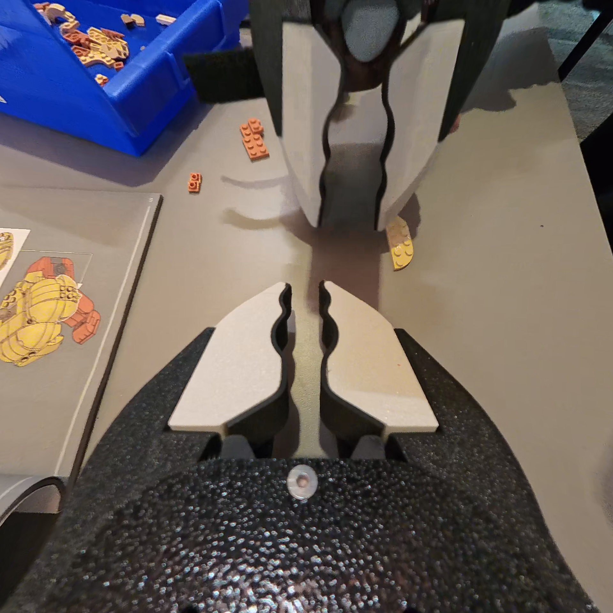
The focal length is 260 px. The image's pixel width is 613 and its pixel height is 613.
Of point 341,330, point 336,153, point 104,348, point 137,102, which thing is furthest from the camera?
point 336,153

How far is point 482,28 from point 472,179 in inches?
5.08

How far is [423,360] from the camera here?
8.1cm

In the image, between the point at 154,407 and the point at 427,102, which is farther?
the point at 427,102

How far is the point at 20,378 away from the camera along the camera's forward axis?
144 mm

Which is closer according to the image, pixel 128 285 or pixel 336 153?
pixel 128 285

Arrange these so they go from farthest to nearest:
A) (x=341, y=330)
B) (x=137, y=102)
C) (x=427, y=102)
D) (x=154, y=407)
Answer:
(x=137, y=102) > (x=427, y=102) > (x=341, y=330) > (x=154, y=407)

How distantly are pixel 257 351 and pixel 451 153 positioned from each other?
0.24 meters

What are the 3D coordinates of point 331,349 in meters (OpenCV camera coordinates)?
(0.009, 0.015, 0.091)

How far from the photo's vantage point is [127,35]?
0.27m

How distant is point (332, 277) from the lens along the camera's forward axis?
0.18m

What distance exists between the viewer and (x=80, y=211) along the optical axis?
0.19 metres

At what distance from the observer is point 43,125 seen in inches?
8.39

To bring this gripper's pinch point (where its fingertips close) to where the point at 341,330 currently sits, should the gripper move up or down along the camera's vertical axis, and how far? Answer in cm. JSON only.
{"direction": "down", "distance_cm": 2.0}

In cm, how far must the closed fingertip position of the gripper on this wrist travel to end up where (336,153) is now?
14.3

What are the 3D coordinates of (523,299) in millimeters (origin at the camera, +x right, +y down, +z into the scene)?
(145, -5, 172)

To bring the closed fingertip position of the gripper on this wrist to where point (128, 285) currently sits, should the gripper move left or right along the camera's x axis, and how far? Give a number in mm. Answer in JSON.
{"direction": "left", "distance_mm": 114}

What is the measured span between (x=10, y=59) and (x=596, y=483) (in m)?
0.41

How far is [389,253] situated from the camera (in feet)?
0.60

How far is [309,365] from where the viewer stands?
0.15 metres

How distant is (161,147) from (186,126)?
0.03 metres

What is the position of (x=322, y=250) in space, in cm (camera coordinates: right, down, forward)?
(1.2, -4.0, 18.3)

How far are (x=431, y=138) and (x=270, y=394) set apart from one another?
0.453 feet

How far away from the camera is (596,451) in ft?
0.46

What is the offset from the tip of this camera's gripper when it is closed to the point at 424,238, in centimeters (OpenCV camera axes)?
(8.8, -3.9, 4.6)

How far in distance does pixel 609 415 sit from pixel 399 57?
217 millimetres

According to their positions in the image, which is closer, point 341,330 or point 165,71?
point 341,330
